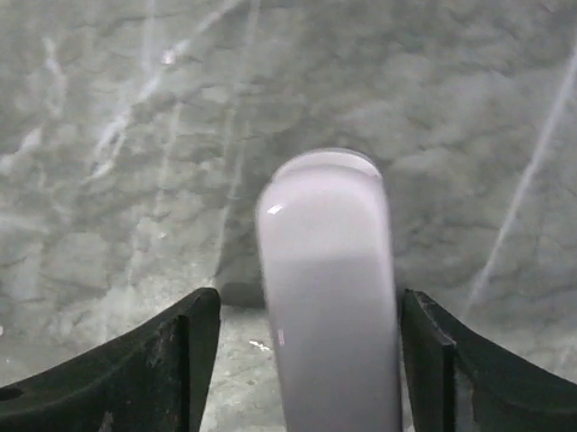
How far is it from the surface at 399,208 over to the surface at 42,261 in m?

around 0.107m

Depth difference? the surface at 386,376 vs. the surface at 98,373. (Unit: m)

around 0.027m

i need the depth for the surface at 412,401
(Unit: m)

around 0.118m

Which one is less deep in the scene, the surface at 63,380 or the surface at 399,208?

the surface at 63,380

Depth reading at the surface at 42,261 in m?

around 0.161m

